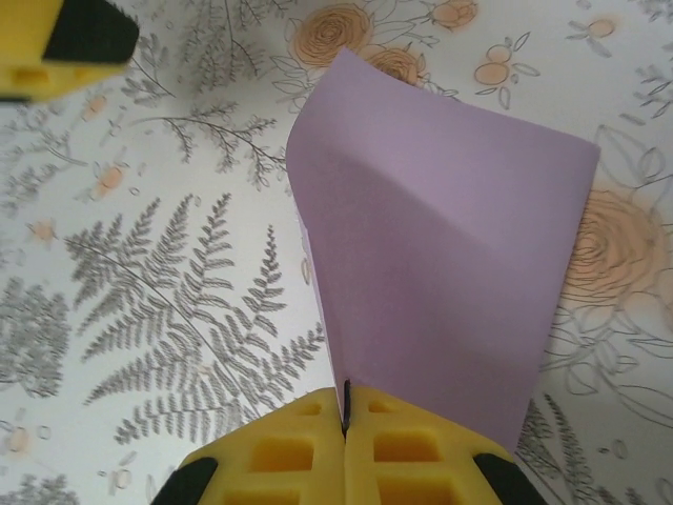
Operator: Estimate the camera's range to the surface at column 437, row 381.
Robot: 127 mm
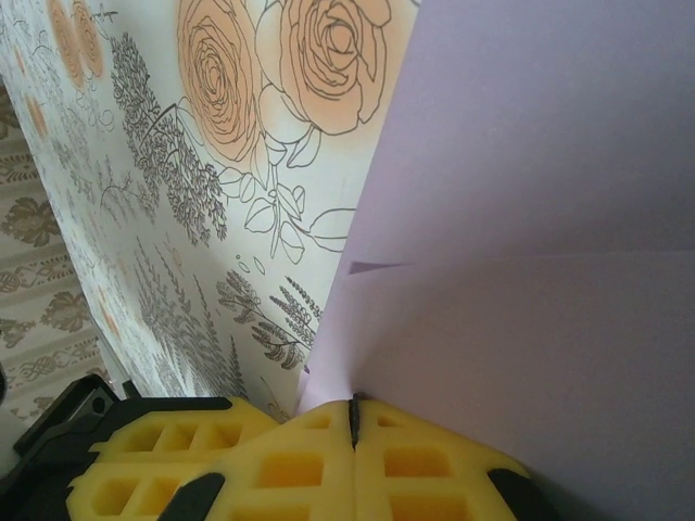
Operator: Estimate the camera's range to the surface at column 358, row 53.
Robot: 62 mm
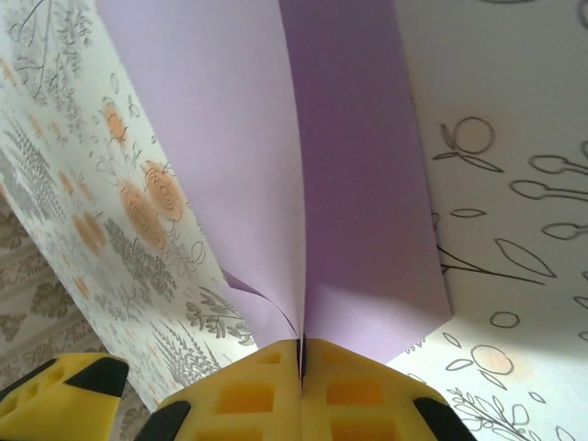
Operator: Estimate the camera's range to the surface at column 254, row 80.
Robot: 91 mm
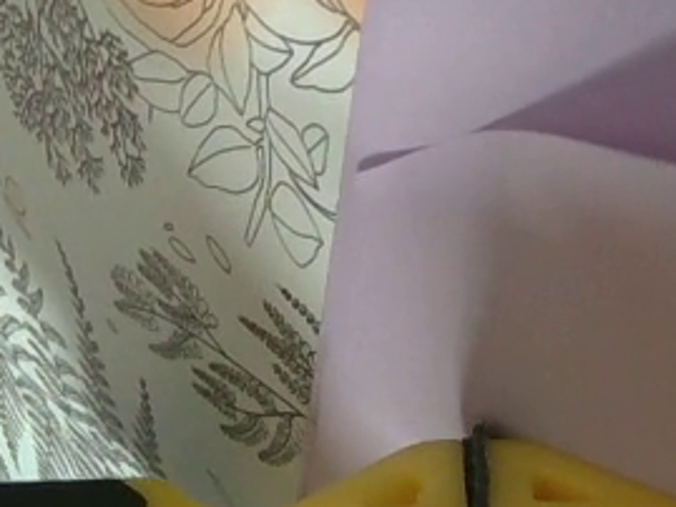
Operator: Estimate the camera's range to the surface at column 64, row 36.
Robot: 139 mm
